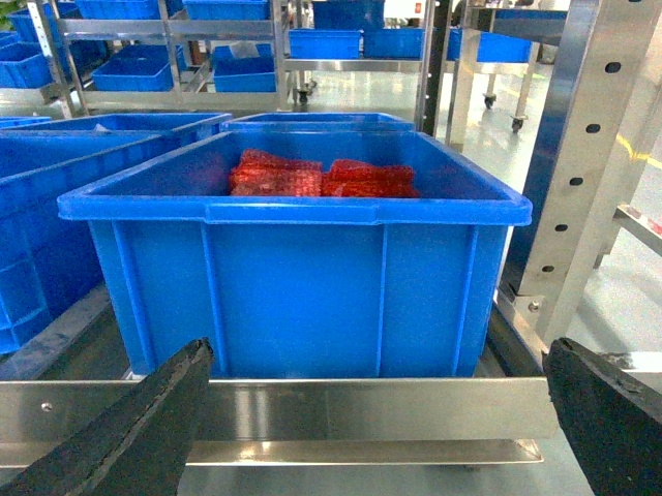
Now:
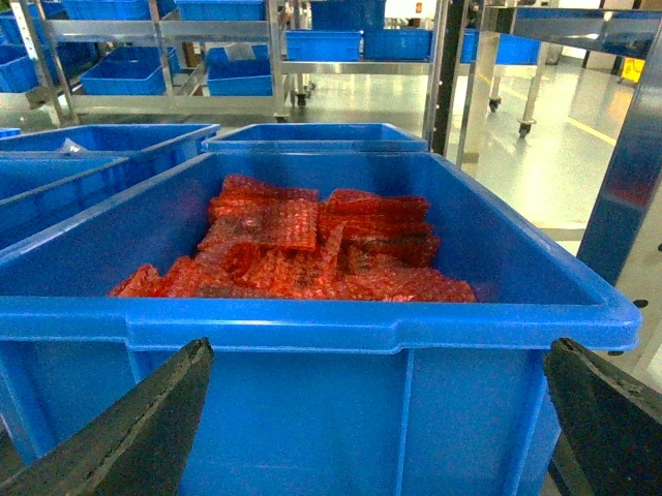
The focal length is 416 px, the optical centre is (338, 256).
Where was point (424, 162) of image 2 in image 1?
[412, 139]
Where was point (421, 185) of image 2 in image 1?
[409, 159]
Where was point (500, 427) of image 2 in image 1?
[448, 290]
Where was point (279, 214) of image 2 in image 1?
[289, 179]
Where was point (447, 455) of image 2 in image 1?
[413, 313]
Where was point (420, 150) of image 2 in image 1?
[409, 129]
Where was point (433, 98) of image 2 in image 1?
[423, 89]
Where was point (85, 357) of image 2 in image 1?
[171, 237]
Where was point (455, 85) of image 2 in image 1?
[442, 79]
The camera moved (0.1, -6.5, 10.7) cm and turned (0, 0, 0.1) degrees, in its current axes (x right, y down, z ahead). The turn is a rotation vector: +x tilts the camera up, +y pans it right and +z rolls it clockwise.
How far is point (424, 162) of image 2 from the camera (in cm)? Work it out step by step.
Match in image 1: (412, 139)
Lens distortion: small
Without the rotation = (412, 139) rotated by (0, 0, -0.1) degrees = (412, 139)
Parallax in y = 139 − 162 = -23 px
Pixels from centre = 139 − 256 = -117 px
Depth = (focal length × move down − pixels from centre × move ahead) ÷ parallax = (416 × (-6.5) − (-117) × 10.7) ÷ (-23) = (-2704 − (-1251.9)) ÷ (-23) = -1452.1 ÷ (-23) = 63.1 cm
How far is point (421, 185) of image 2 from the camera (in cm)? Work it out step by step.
Match in image 1: (409, 159)
Lens distortion: small
Without the rotation = (409, 159) rotated by (0, 0, -0.1) degrees = (409, 159)
Parallax in y = 159 − 185 = -26 px
Pixels from centre = 159 − 256 = -97 px
Depth = (focal length × move down − pixels from centre × move ahead) ÷ parallax = (416 × (-6.5) − (-97) × 10.7) ÷ (-26) = (-2704 − (-1037.9)) ÷ (-26) = -1666.1 ÷ (-26) = 64.1 cm
